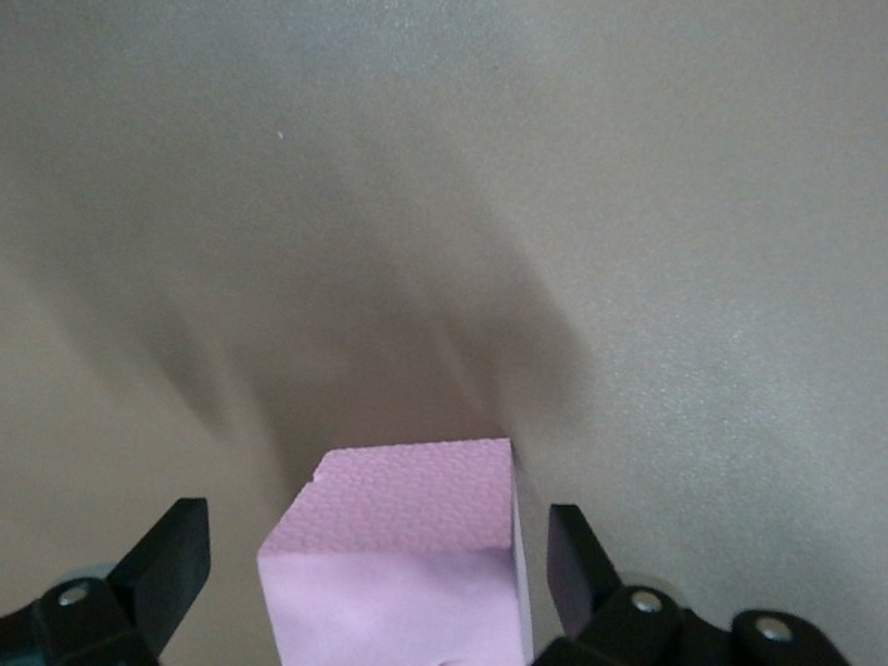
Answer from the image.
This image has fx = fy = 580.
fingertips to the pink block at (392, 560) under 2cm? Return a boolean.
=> false
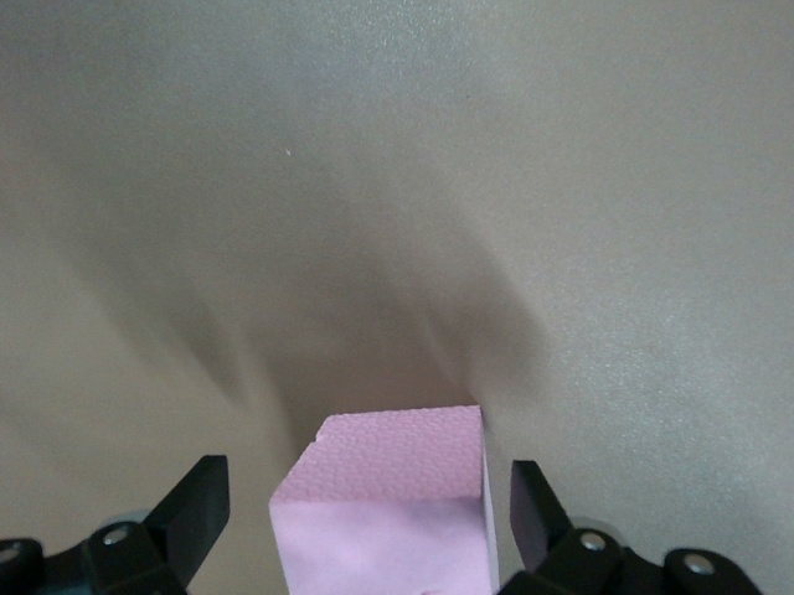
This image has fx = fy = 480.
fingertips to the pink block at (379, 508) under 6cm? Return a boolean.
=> true
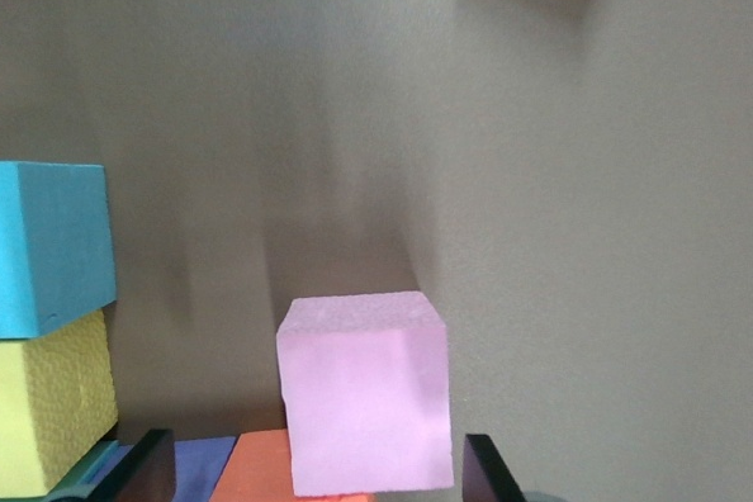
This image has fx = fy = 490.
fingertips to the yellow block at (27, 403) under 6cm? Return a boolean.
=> false
